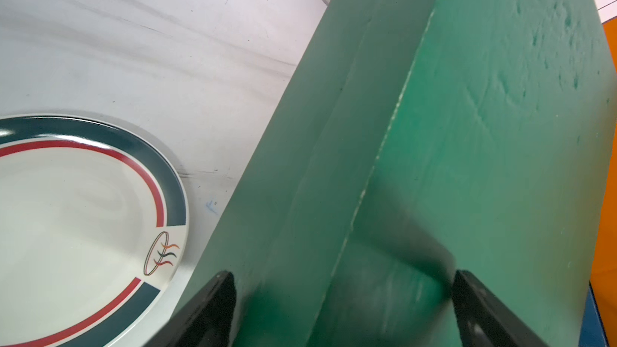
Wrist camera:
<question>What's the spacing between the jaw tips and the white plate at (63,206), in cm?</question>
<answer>It measures 24.7 cm.</answer>
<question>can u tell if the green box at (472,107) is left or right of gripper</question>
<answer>I'm going with right.</answer>
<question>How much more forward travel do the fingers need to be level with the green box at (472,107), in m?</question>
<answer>Roughly 0.028 m.</answer>
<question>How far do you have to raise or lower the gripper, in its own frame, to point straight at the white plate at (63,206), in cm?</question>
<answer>Shift 5.0 cm down.</answer>
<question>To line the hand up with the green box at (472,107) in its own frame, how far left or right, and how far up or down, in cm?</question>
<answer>Move 5.2 cm right and 5.5 cm up.</answer>
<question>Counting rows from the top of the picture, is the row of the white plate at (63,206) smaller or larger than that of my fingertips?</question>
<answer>The row number is smaller for the white plate at (63,206).</answer>
